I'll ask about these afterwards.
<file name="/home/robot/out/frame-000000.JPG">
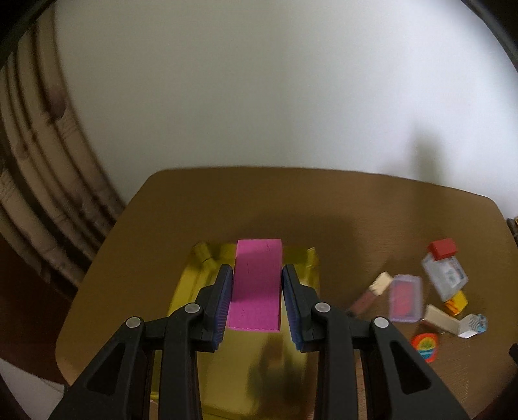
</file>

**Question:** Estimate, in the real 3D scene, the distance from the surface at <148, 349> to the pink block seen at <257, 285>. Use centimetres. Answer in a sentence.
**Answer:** I get 7.0 cm.

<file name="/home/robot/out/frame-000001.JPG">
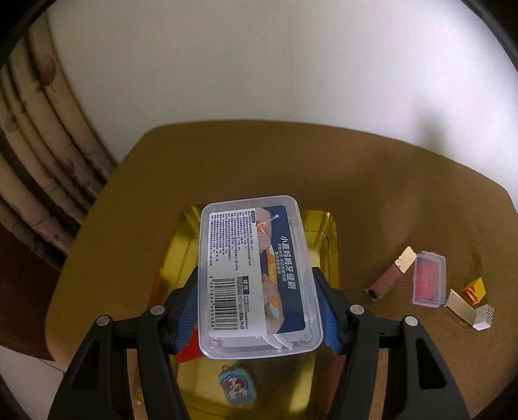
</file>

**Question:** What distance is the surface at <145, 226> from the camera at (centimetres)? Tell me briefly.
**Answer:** Roughly 29.5 cm.

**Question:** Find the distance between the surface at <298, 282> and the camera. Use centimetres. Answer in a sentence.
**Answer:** The surface at <298, 282> sits about 9.5 cm away.

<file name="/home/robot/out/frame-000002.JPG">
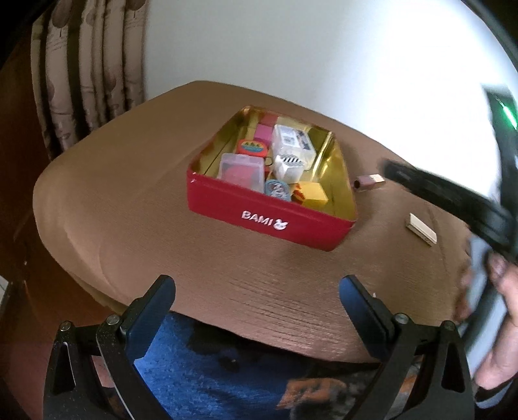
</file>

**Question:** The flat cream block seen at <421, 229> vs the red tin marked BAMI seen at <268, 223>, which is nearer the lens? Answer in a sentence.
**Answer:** It looks like the red tin marked BAMI is nearer.

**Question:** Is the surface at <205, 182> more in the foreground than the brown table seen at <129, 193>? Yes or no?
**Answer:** Yes

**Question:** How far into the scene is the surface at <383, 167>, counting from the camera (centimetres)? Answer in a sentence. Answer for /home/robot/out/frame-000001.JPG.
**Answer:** It's 32.0 cm away.

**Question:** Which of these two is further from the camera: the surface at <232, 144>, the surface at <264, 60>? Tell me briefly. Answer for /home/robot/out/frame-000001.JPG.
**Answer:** Probably the surface at <232, 144>.

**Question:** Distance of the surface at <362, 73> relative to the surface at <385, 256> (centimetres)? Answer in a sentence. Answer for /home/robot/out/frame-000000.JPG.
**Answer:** It's about 34.7 cm.

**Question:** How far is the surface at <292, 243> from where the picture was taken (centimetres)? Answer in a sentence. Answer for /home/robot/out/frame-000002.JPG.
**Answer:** That's 24.1 cm.

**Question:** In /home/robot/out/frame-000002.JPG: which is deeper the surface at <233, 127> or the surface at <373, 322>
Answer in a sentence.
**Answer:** The surface at <233, 127> is more distant.

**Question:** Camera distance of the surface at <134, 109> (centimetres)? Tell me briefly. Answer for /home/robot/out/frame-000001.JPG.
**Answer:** Depth: 39.2 cm.

